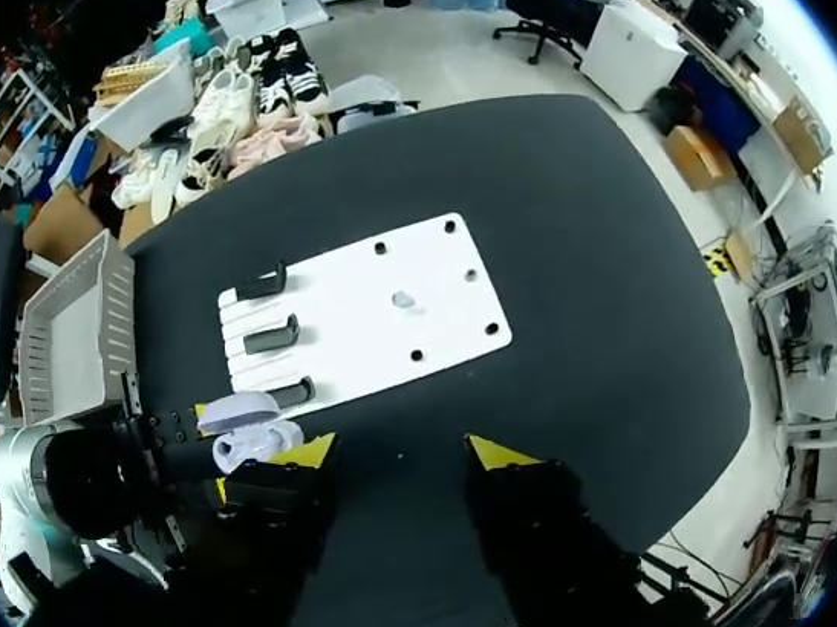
The depth of the white board is 32.7 centimetres.
To fit around the white board, the fingers should spread 15.7 centimetres.
